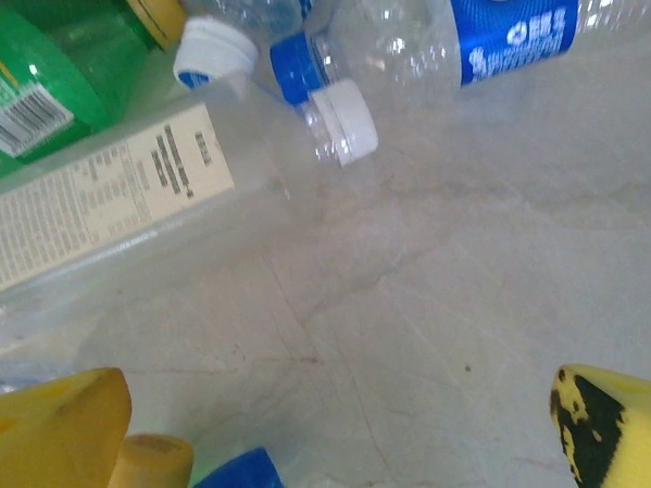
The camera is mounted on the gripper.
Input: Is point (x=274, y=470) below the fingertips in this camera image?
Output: Yes
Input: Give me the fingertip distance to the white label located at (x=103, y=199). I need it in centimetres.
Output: 10.6 centimetres
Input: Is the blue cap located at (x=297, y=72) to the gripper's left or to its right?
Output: Left
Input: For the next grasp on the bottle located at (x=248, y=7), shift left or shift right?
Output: Left
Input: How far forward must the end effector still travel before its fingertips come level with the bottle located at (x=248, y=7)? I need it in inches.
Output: 4.9 inches
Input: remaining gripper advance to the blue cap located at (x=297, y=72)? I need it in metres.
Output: 0.114 metres
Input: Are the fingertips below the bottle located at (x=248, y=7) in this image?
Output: Yes
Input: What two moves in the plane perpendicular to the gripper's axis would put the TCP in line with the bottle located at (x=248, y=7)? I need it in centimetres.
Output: 3.6 centimetres left, 7.7 centimetres up
